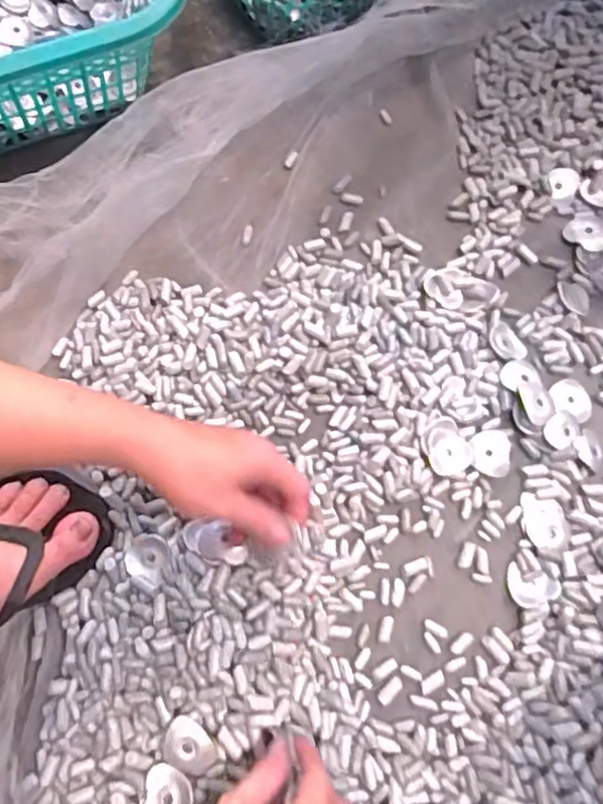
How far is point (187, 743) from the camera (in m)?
0.439
